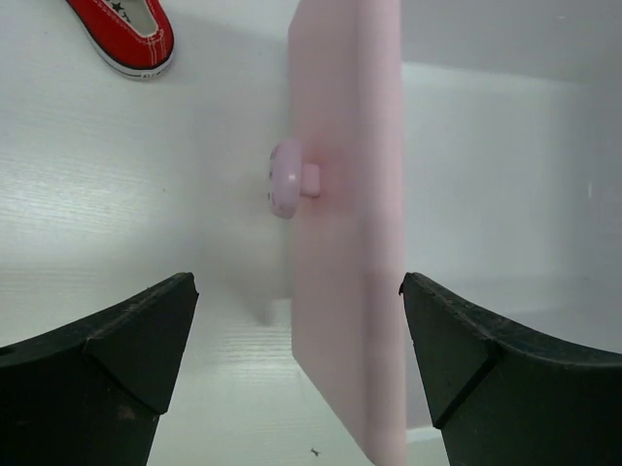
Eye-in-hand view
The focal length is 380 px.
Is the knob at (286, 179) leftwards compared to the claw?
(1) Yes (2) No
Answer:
1
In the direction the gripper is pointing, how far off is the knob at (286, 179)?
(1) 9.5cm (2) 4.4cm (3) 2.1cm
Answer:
1
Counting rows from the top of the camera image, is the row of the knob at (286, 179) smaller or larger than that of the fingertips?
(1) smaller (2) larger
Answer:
1
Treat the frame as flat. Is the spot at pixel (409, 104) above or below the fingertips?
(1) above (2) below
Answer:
1
